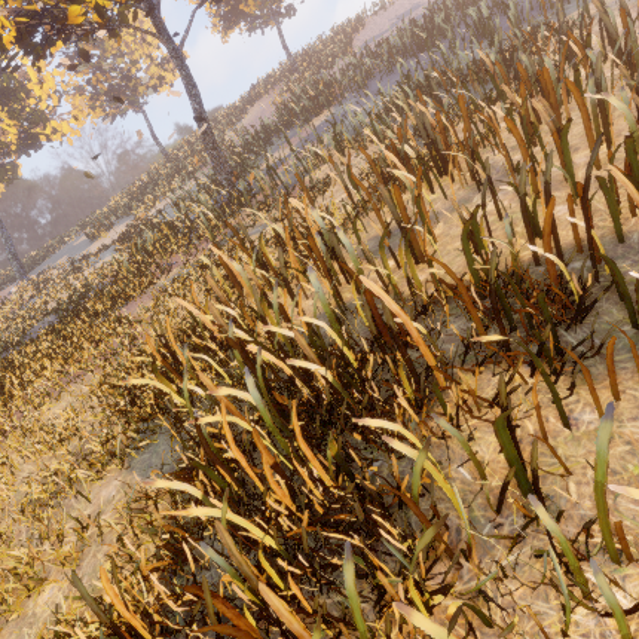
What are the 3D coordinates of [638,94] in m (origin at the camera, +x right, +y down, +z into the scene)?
(3.23, -2.27, 5.49)

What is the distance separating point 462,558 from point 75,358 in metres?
10.3

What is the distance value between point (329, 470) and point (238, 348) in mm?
1926

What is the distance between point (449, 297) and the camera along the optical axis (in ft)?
17.5

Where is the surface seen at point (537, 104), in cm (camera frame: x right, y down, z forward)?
(256, -253, 626)

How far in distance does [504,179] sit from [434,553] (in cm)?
606

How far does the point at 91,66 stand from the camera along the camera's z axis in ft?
125

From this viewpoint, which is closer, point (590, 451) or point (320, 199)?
point (590, 451)

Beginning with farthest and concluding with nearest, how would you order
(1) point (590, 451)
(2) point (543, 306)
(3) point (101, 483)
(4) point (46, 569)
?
(3) point (101, 483), (4) point (46, 569), (2) point (543, 306), (1) point (590, 451)

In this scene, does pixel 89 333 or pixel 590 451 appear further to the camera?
pixel 89 333

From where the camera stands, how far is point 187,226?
17.3m

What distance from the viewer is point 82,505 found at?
5609mm

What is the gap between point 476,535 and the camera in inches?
113

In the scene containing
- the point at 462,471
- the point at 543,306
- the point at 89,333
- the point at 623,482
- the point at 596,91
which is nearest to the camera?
the point at 623,482

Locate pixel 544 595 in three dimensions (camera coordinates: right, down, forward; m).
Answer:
(1.13, 1.41, 2.44)

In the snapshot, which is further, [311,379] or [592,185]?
[592,185]

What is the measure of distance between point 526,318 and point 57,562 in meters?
5.43

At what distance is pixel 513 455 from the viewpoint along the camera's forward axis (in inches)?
109

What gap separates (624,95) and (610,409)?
5237mm

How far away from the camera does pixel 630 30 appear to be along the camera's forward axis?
820 cm

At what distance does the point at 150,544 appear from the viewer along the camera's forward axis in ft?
14.3

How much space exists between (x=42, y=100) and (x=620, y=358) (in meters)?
35.8

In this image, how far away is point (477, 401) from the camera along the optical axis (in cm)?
360
